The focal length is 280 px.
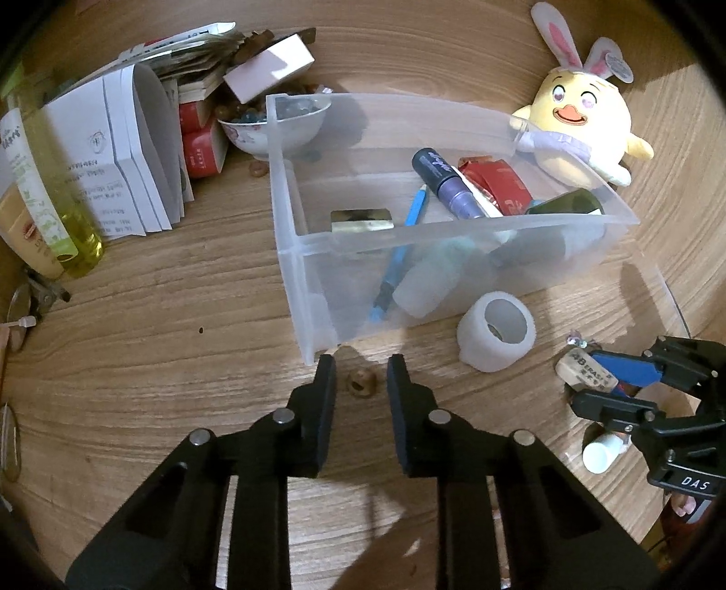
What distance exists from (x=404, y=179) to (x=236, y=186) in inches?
5.82

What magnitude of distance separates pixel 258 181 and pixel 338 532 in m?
0.25

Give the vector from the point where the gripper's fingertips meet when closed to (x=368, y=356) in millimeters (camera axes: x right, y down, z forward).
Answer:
(3, -4, 6)

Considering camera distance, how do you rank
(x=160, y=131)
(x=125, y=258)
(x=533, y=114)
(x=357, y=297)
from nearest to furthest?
(x=357, y=297)
(x=160, y=131)
(x=125, y=258)
(x=533, y=114)

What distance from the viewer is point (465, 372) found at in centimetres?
13.5

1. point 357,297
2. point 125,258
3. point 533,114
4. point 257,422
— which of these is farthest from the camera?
point 533,114

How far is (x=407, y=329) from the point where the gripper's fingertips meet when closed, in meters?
0.03

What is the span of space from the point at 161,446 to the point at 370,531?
105mm

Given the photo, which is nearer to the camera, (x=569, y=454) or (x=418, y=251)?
(x=418, y=251)

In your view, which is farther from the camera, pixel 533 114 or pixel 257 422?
pixel 533 114

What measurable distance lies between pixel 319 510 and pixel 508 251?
13.7 centimetres

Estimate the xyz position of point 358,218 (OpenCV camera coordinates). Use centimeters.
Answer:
(-0.2, -4.1, 15.0)

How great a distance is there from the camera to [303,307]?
0.09m

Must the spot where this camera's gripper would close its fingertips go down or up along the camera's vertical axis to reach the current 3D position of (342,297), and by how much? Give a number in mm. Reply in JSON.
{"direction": "up", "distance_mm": 34}

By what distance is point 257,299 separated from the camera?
14.9 centimetres

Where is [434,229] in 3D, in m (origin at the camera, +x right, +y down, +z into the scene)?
(0.022, -0.020, 0.082)

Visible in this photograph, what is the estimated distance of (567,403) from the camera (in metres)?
0.12

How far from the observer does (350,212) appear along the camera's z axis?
15.2 cm

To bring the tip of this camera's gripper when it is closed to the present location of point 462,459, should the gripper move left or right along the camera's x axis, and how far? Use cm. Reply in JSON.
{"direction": "right", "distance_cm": 2.6}

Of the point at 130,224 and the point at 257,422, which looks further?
the point at 130,224

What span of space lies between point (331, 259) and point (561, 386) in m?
0.16

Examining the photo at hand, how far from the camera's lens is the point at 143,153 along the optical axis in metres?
0.12

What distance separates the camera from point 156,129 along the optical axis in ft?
0.40

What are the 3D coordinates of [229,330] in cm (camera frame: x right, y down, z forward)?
(-7.1, 2.0, 13.7)

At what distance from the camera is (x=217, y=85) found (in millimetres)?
158

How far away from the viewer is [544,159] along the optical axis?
215mm

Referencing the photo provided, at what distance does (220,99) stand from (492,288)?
10.35 inches
